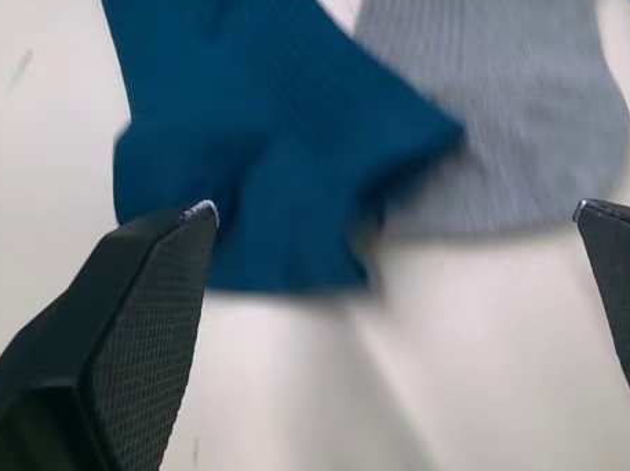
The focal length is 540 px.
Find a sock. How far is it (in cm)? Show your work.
Pixel: (265, 116)
Edges: (118, 217), (321, 8)
Span in pixels = sqrt((321 - 118)**2 + (217 - 8)**2) = 291 px
Real span ~ 9.6 cm
Distance from the camera = focal length * real span / span in pixels = 540 * 9.6 / 291 = 17.8 cm
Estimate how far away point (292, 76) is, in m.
0.175
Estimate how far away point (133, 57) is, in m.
0.197
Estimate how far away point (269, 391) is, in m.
0.141
